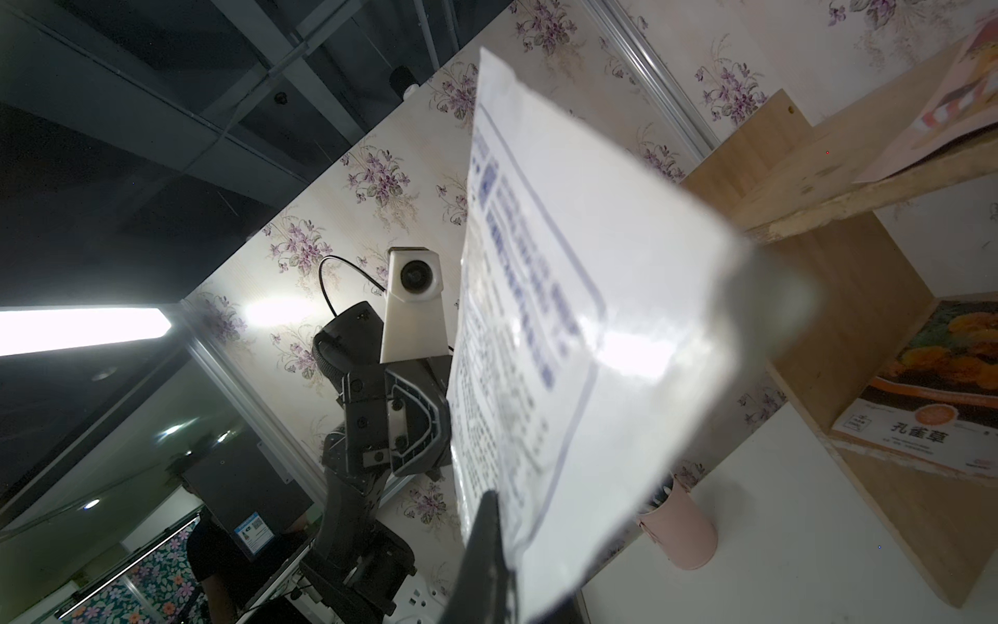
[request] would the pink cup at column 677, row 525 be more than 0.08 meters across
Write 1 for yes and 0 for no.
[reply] 1
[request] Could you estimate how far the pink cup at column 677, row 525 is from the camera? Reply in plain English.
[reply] Depth: 0.549 meters.
